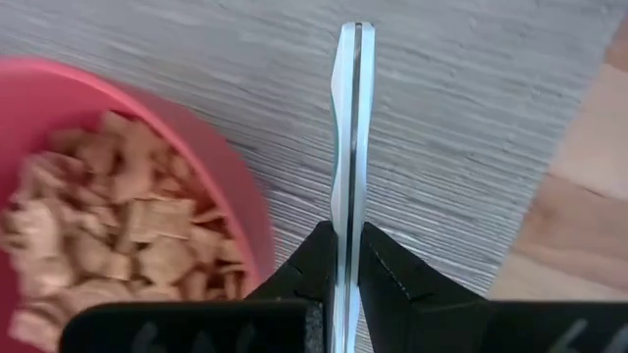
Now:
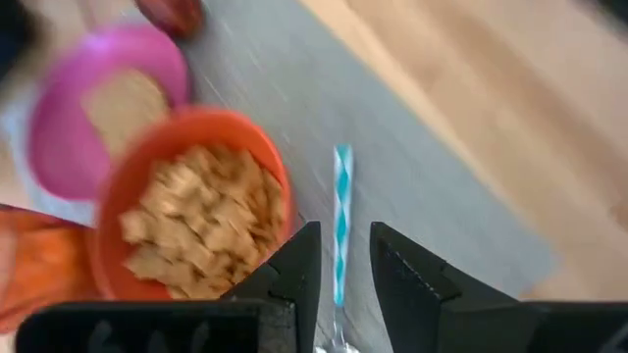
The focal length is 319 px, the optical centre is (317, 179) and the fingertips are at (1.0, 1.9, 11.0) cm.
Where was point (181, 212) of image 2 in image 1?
[78, 272]
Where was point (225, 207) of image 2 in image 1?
[135, 220]
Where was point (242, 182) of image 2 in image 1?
[136, 164]
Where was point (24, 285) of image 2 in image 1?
out of view
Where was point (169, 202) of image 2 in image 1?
[49, 273]
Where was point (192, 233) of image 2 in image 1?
[123, 283]
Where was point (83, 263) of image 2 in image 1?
out of view
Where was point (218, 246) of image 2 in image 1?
[172, 273]
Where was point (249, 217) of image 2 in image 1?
[180, 207]
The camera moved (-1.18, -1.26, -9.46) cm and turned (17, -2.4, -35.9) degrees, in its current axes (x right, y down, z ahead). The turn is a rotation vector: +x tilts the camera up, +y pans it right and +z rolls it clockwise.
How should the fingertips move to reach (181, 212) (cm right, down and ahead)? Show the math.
Same point in image 1: (78, 272)
Lens distortion: small
Corrected for the turn = (78, 272) rotated by (-17, 2.4, 35.9) degrees = (47, 206)
Disparity in x = 47 - 181 = -134 px
Pixels from centre = 47 - 317 = -270 px
Depth = (focal length * move right - pixels from centre * move ahead) / disparity = (319 * (-1.18) - (-270) * (-9.46)) / (-134) = (-376.42 - 2554.2) / (-134) = -2930.62 / (-134) = 21.9 cm
Right of the camera = (x - centre x) * depth / focal length = (181 - 317) * 21.9 / 319 = -9.3 cm
Down from the camera = (y - centre y) * depth / focal length = (212 - 179) * 21.9 / 319 = 2.3 cm
From the fingertips = (right, down, depth) - fingertips = (-9.3, 2.3, 21.9) - (1.0, 1.9, 11.0) = (-10.3, 0.4, 10.9) cm
Between the fingers? no
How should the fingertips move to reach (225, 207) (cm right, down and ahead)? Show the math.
Same point in image 1: (135, 220)
Lens distortion: small
Corrected for the turn = (135, 220) rotated by (-17, 2.4, 35.9) degrees = (129, 198)
Disparity in x = 129 - 225 = -96 px
Pixels from centre = 129 - 317 = -188 px
Depth = (focal length * move right - pixels from centre * move ahead) / disparity = (319 * (-1.18) - (-188) * (-9.46)) / (-96) = (-376.42 - 1778.48) / (-96) = -2154.9 / (-96) = 22.4 cm
Right of the camera = (x - centre x) * depth / focal length = (225 - 317) * 22.4 / 319 = -6.5 cm
Down from the camera = (y - centre y) * depth / focal length = (207 - 179) * 22.4 / 319 = 2.0 cm
From the fingertips = (right, down, depth) - fingertips = (-6.5, 2.0, 22.4) - (1.0, 1.9, 11.0) = (-7.5, 0.1, 11.4) cm
Between the fingers? no
